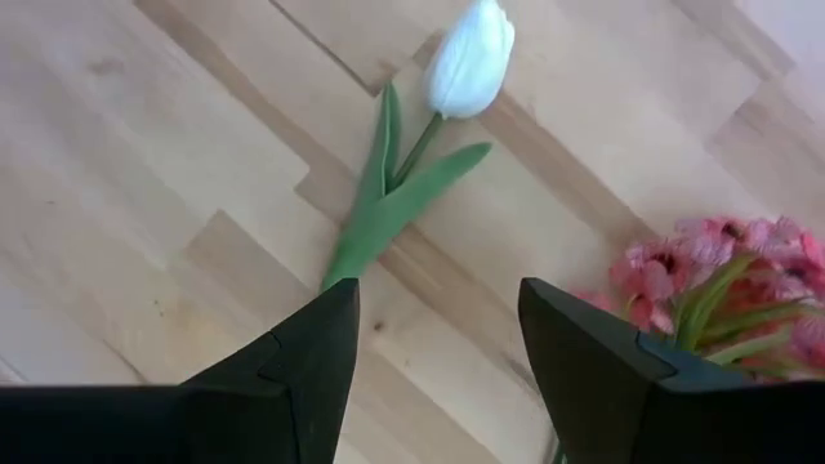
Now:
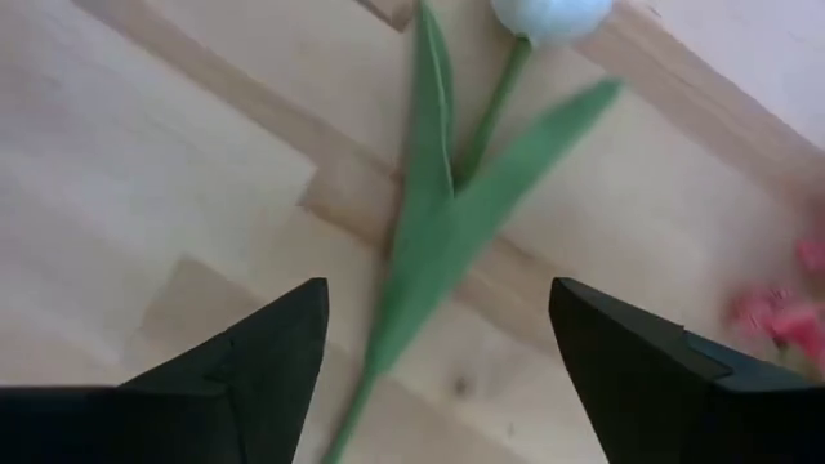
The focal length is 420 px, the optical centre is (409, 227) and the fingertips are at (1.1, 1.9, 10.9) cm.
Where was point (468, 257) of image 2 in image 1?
[390, 236]
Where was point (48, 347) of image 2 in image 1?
[125, 253]
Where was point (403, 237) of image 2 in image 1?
[353, 218]
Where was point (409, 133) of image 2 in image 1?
[368, 157]
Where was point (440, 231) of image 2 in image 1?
[375, 217]
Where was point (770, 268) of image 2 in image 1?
[592, 276]
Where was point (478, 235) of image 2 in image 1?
[398, 223]
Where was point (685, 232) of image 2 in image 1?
[535, 243]
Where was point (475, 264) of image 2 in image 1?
[394, 242]
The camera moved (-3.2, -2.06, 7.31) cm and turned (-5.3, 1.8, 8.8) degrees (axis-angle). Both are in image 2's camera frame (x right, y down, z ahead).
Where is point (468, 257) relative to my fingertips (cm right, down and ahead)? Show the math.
Match in image 1: (390, 236)
Lens distortion: small
Corrected for the turn = (390, 236) rotated by (5.3, -1.8, -8.8) degrees = (375, 201)
Shift in x = 375 - 468 = -93 px
Pixels from centre = 375 - 409 = -34 px
Depth = (focal length * move right - pixels from centre * move ahead) / shift = (420 * (-3.2) - (-34) * 7.31) / (-93) = (-1344 - (-248.54)) / (-93) = -1095.46 / (-93) = 11.8 cm
Right of the camera = (x - centre x) * depth / focal length = (468 - 409) * 11.8 / 420 = 1.7 cm
Down from the camera = (y - centre y) * depth / focal length = (257 - 227) * 11.8 / 420 = 0.8 cm
Offset = (right, down, depth) - fingertips = (1.7, 0.8, 11.8) - (1.1, 1.9, 10.9) = (0.6, -1.1, 0.9) cm
Between the fingers? maybe
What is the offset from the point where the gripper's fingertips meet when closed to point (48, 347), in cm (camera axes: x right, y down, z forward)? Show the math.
Match in image 1: (125, 253)
Lens distortion: small
Corrected for the turn = (125, 253) rotated by (5.3, -1.8, -8.8) degrees = (112, 259)
Shift in y = 259 - 347 = -88 px
Pixels from centre = 259 - 227 = 32 px
Depth = (focal length * move down - pixels from centre * move ahead) / shift = (420 * (-2.06) - 32 * 7.31) / (-88) = (-865.2 - 233.92) / (-88) = -1099.12 / (-88) = 12.5 cm
Right of the camera ≈ -10.9 cm
Down from the camera ≈ 3.6 cm
Offset = (right, down, depth) - fingertips = (-10.9, 3.6, 12.5) - (1.1, 1.9, 10.9) = (-12.0, 1.7, 1.6) cm
Between the fingers? no
